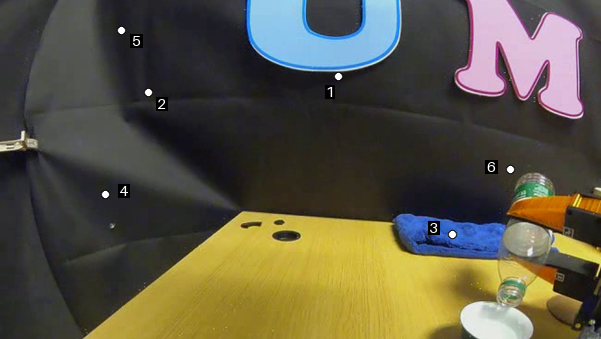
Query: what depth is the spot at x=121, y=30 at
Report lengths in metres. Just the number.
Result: 0.547
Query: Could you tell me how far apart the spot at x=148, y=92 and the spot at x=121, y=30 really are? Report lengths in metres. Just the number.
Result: 0.210
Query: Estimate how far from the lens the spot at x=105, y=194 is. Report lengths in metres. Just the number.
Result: 0.587
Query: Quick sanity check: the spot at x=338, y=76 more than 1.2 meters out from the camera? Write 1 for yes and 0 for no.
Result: 0
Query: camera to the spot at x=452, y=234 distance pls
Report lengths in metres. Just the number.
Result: 0.570
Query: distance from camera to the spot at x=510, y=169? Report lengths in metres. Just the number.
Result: 0.569
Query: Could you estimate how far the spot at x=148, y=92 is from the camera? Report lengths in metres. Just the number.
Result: 0.611
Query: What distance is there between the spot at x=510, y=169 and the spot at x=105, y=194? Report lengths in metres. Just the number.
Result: 0.933
